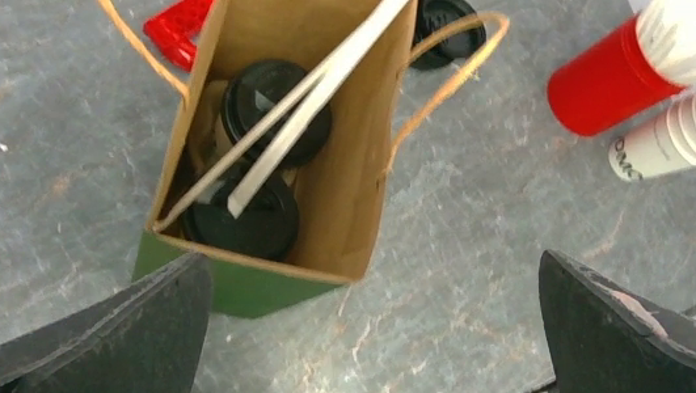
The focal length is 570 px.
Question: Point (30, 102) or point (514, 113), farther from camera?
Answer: point (514, 113)

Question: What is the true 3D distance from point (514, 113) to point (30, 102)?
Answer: 53.9cm

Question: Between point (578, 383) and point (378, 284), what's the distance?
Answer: 47.9cm

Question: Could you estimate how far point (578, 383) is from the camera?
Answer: 11.5cm

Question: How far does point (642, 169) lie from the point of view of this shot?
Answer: 71.9cm

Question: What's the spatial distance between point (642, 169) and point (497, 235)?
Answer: 23.3cm

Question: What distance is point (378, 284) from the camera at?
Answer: 59.1cm

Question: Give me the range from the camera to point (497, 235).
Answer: 66.0cm

